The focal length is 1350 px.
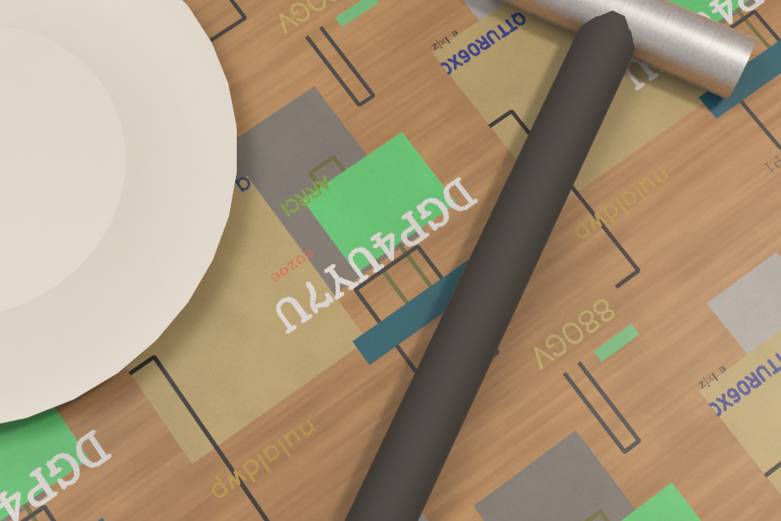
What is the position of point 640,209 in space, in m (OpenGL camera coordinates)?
(0.102, 0.021, -0.554)

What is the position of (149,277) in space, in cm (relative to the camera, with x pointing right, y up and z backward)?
(-9.5, -0.7, -53.2)

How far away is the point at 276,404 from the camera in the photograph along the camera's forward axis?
532 millimetres

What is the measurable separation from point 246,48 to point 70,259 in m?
0.115

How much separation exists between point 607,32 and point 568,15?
0.062ft

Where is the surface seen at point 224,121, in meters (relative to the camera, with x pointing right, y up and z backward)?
(-0.067, 0.056, -0.547)

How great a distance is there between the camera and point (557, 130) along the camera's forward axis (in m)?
0.535

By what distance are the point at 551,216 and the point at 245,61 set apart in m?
0.146

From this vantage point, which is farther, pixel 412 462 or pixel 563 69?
pixel 563 69

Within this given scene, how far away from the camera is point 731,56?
1.782ft

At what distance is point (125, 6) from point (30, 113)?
0.194 feet

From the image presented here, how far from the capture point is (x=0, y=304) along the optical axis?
537 millimetres

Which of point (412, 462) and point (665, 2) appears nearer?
point (412, 462)

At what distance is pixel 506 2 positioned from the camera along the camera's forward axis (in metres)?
0.568

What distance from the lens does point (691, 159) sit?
1.836ft

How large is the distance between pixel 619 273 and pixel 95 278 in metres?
0.210

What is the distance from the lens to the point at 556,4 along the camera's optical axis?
0.554 meters

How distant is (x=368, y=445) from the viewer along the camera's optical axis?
0.528 meters

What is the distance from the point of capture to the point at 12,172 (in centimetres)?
55.2

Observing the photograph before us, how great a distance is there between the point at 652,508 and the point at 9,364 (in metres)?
0.255
